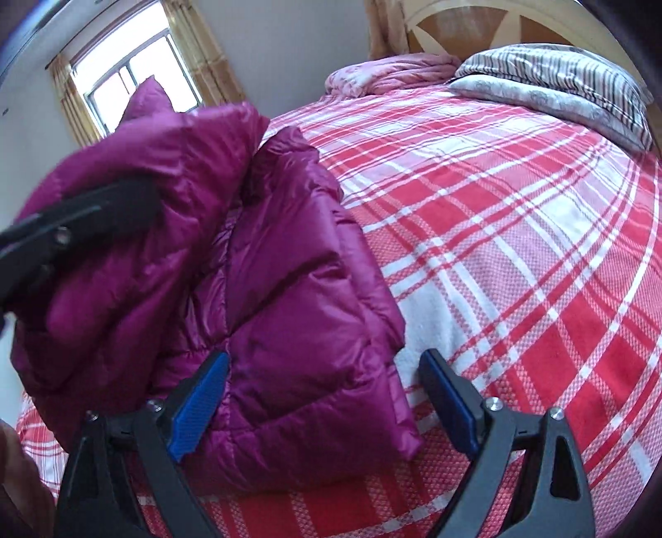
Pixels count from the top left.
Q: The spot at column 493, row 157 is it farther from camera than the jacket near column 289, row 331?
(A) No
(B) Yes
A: B
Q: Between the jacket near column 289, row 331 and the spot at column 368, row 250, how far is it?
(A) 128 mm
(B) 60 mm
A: B
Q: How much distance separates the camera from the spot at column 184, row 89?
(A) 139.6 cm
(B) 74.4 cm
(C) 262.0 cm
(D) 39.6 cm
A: A
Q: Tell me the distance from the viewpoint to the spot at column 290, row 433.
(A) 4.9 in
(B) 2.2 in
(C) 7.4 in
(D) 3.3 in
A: D
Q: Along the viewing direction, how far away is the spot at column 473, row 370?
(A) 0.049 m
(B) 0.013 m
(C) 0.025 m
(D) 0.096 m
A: D
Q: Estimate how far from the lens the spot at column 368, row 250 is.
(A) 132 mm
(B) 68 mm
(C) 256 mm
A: A
